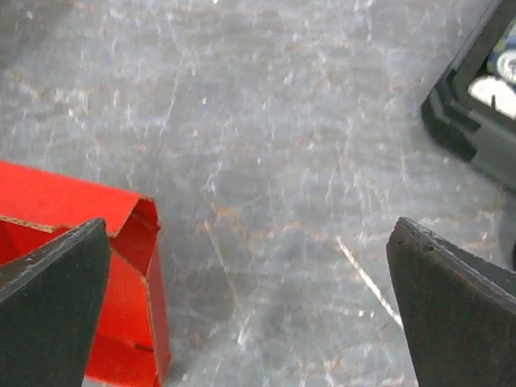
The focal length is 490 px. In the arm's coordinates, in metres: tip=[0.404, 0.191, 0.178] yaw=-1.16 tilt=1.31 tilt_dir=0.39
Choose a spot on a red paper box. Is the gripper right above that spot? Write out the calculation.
Red paper box: at (15, 204)
Where the gripper would land: (235, 311)
Gap right in the image ≈ -0.087 m
Gap up in the image ≈ 0.020 m
Image right, in the arm's axes = (cos(yaw), sin(yaw)) = (cos(-1.16), sin(-1.16)) = (0.399, -0.917)
Image up, in the arm's axes = (-sin(yaw), cos(yaw)) = (0.917, 0.399)
Move = gap right · image right + gap up · image up = -0.087 · (0.399, -0.917) + 0.020 · (0.917, 0.399) = (-0.016, 0.088) m
Target = tip + move = (0.404, 0.191) + (-0.016, 0.088) = (0.388, 0.279) m
Length of the move = √((-0.016)² + 0.088²) = 0.089 m
Lined up (within 0.02 m)? 0.089 ≥ 0.02, so no
